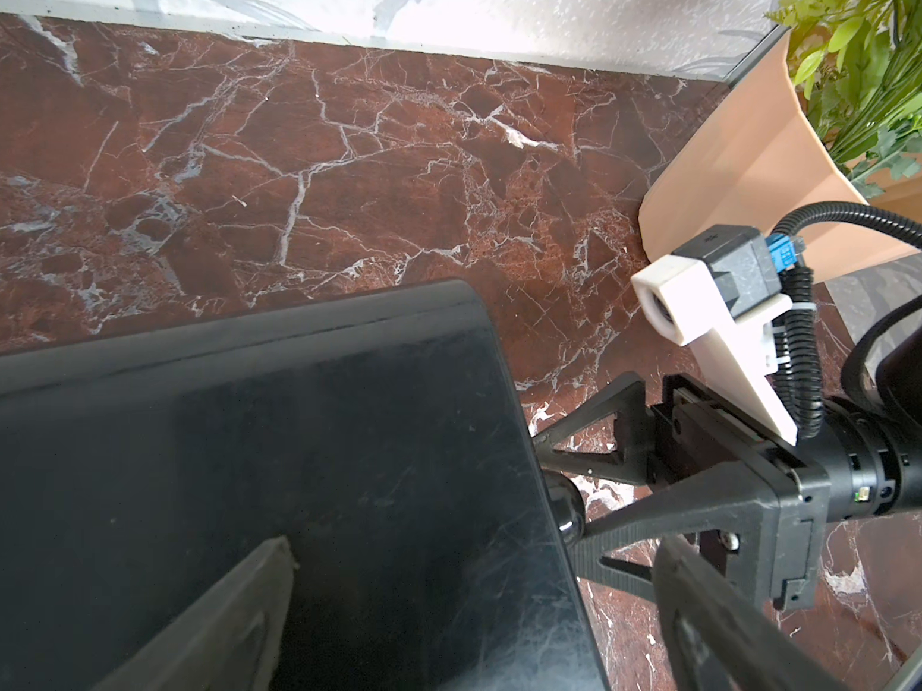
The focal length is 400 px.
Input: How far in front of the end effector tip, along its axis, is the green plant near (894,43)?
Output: 26.8 cm.
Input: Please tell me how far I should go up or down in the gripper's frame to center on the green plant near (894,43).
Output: 13.1 cm up.
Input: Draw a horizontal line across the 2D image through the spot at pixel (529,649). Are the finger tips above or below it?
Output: Above.
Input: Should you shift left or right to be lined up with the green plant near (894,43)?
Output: Right.
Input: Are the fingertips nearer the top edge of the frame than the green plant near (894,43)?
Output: No.
